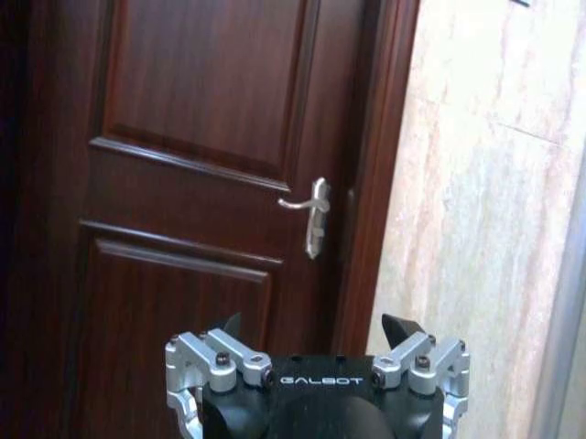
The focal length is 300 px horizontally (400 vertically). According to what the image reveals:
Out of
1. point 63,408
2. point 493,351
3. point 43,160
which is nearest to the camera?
point 43,160

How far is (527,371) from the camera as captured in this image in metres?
0.74

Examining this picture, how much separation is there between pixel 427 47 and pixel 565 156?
0.42 meters

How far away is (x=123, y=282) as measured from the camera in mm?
642

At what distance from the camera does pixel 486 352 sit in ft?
2.35

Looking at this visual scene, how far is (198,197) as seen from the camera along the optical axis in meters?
0.66

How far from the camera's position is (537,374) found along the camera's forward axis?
749mm

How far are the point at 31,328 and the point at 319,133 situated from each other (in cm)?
69.6

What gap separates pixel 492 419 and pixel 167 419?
2.585ft

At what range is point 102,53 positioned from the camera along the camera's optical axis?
0.61m

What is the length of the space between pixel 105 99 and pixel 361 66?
560 millimetres

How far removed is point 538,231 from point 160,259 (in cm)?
89.8

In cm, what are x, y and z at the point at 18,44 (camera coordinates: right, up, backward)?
(-52.2, 25.0, -54.9)

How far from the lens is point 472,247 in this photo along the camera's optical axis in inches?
27.13

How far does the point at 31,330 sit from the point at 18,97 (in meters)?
0.35

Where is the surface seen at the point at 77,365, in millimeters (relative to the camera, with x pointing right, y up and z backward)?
(-483, -234, -640)

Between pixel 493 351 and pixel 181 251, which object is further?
pixel 493 351

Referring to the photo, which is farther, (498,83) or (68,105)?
(498,83)

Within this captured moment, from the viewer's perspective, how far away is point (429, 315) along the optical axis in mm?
679

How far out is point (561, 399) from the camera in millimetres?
715

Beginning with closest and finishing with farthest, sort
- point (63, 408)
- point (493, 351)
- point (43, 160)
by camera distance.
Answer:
point (43, 160) < point (63, 408) < point (493, 351)

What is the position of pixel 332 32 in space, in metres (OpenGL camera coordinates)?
(0.081, 0.335, -0.691)

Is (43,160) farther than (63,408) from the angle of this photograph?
No
